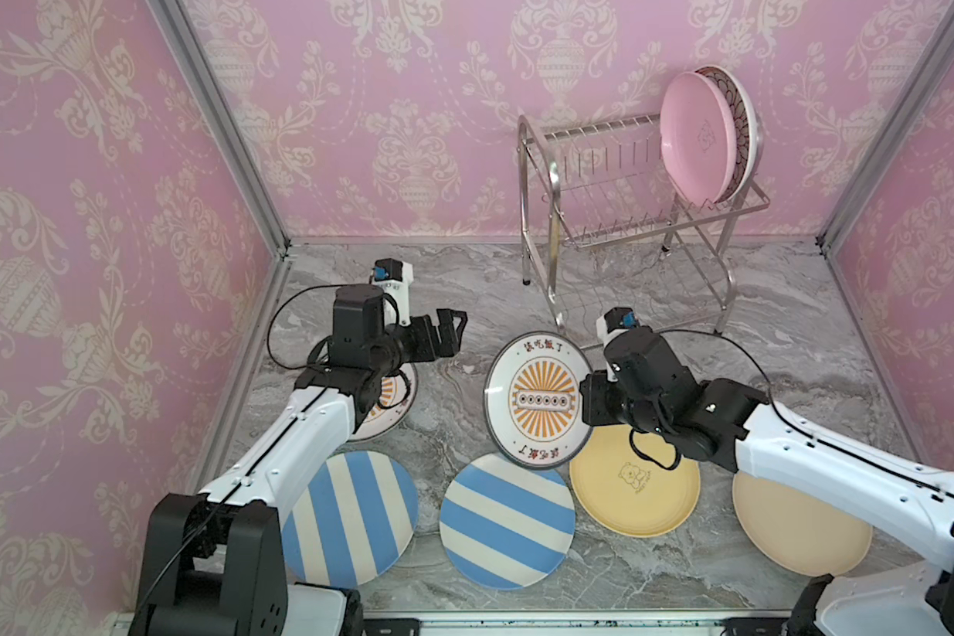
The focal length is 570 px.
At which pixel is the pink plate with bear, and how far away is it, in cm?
(688, 124), 88.9 cm
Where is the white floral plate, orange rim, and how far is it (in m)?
(746, 117), 0.767 m
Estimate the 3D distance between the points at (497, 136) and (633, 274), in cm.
39.1
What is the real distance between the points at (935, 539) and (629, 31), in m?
0.79
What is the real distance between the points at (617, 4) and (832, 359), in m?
0.72
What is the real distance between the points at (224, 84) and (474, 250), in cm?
54.5
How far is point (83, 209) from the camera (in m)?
0.73
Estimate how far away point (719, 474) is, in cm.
90.8
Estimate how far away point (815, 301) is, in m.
1.13
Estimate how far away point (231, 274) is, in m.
1.08
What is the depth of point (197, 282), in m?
0.98
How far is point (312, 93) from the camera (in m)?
1.01
